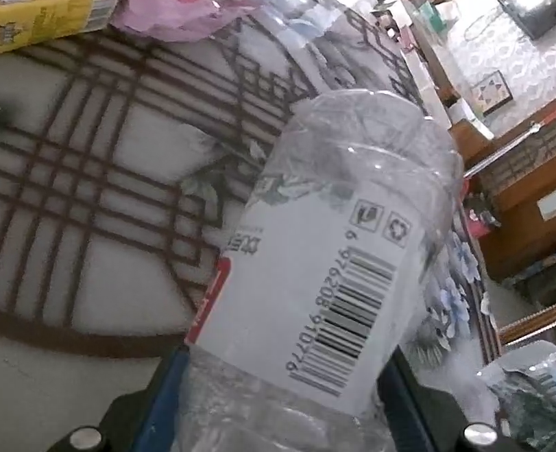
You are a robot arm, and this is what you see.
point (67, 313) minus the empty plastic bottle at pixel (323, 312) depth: 8.7 centimetres
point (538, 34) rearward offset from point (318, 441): 244.6 centimetres
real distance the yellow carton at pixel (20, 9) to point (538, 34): 343.8 centimetres
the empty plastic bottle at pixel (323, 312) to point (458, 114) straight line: 288.4 centimetres
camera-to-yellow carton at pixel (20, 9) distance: 20.4 centimetres
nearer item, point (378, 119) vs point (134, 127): Point (378, 119)
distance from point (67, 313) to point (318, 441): 14.2 centimetres
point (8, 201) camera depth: 18.7 centimetres
